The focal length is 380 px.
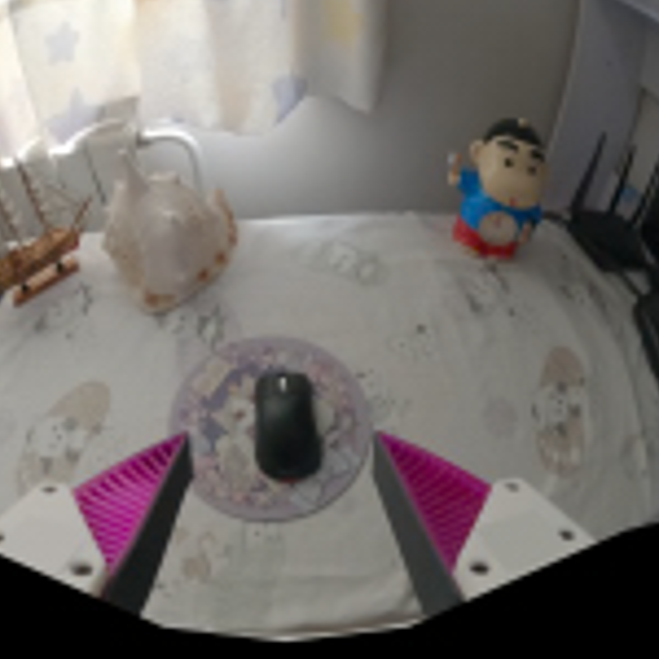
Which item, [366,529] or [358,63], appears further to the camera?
[358,63]

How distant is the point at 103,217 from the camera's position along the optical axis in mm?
688

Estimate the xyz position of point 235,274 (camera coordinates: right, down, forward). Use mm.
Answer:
(-136, -79, 541)

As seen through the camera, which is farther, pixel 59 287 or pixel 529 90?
pixel 529 90

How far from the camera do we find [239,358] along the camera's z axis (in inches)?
18.06

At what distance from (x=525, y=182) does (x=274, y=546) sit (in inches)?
21.04

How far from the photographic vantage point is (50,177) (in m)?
0.597

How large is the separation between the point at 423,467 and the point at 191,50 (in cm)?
65.1

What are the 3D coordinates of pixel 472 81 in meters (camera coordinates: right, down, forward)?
(0.322, -0.511, 0.649)

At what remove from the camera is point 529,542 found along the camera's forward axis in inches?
2.98

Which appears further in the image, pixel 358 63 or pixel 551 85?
pixel 551 85

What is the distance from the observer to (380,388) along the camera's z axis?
0.451 meters

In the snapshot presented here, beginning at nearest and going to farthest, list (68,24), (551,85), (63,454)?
(63,454)
(68,24)
(551,85)

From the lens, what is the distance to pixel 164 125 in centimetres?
60.8

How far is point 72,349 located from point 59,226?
197mm

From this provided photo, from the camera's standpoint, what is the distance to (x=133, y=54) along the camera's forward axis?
18.12 inches

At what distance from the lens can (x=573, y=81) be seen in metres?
0.579

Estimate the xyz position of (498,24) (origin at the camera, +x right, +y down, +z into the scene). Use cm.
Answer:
(37.3, -59.8, 53.1)

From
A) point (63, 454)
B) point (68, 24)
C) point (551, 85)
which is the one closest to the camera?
point (63, 454)

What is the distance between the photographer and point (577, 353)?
0.493 m

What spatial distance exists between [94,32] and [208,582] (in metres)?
0.860

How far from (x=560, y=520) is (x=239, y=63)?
0.636 metres

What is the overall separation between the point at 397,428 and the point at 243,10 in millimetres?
600
